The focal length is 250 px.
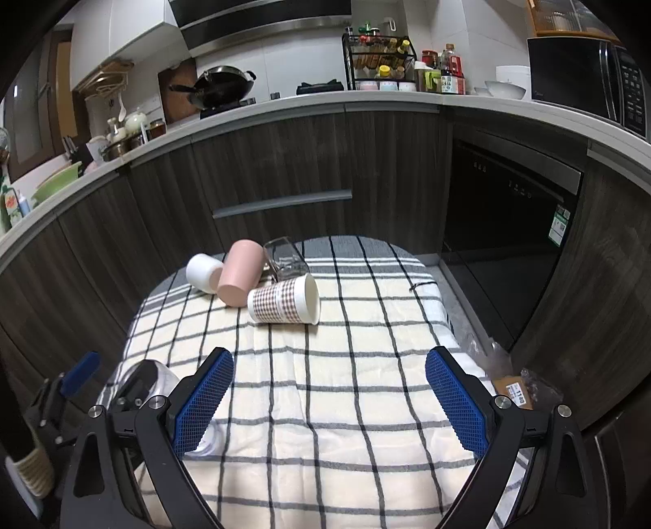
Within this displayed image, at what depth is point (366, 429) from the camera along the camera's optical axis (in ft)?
0.78

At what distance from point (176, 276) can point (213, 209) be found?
0.54 meters

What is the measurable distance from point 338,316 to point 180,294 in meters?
0.34

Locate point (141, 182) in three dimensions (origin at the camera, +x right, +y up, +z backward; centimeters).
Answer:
(-83.1, 43.2, -81.8)

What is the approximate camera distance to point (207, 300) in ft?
1.42

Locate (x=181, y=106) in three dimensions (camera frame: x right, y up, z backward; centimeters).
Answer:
(-89.2, 104.0, -104.1)

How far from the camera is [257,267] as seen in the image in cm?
42.3

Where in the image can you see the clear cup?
[153, 376]

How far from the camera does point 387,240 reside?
108.3cm

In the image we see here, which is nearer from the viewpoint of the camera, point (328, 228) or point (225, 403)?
point (225, 403)

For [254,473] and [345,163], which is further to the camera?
[345,163]

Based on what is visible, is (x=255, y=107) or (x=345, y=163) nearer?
(x=255, y=107)

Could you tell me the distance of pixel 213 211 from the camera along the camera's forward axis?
0.95m

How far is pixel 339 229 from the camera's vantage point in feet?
3.42

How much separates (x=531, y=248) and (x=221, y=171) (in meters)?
1.06

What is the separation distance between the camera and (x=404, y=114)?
744mm

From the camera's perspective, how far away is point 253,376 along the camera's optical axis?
30.4 cm

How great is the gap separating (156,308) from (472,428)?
0.54 metres
